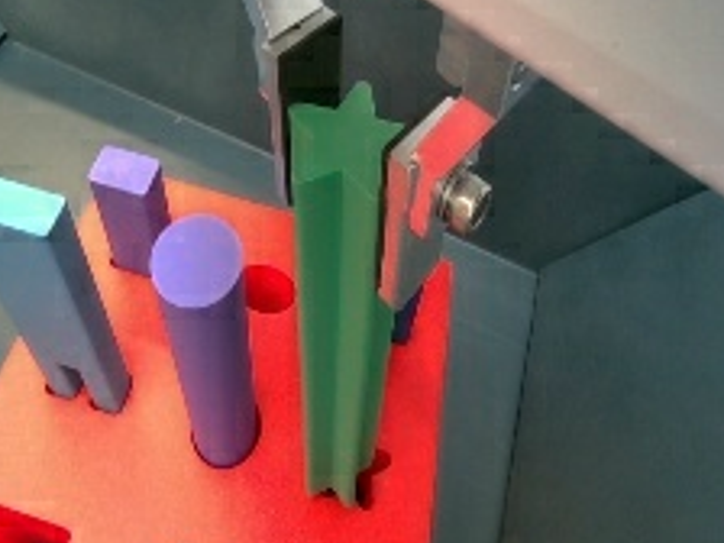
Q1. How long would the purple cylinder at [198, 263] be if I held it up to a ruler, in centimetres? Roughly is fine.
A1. My estimate is 10 centimetres.

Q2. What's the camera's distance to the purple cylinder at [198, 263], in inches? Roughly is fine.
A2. Roughly 7 inches.

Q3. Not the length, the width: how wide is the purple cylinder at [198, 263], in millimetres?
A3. About 28 millimetres.

